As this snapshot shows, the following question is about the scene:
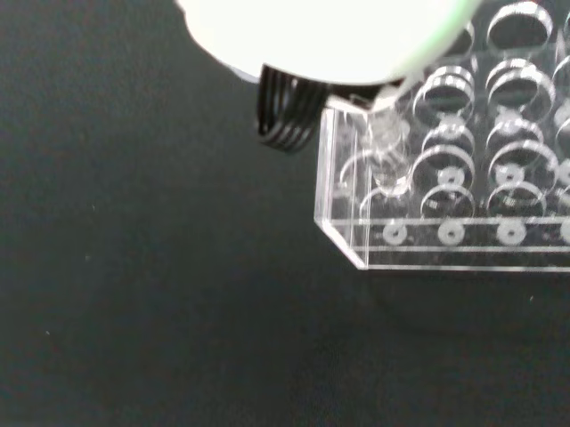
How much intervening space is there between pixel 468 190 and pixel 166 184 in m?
0.16

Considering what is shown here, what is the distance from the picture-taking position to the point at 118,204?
30.4cm

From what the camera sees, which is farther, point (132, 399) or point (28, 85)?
point (28, 85)

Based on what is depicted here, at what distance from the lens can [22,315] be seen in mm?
304

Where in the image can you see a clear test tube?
(389, 155)

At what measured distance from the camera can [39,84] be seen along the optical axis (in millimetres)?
348

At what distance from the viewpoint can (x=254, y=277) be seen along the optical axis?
0.27 m

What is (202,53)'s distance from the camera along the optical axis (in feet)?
1.02

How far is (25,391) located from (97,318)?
0.06 meters

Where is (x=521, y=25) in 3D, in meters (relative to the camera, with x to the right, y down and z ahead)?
(0.108, -0.088, 0.254)

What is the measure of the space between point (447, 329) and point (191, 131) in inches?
6.63

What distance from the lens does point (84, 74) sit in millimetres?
338

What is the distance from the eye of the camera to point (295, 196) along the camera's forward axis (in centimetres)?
27.0

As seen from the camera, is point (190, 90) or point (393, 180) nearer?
point (393, 180)

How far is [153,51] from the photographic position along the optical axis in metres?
0.33

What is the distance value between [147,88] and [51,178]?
0.257 ft

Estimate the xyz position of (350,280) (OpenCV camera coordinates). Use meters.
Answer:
(0.029, 0.031, 0.249)

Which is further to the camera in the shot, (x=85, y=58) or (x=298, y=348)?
(x=85, y=58)

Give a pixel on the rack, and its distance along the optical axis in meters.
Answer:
(445, 196), 0.240 meters
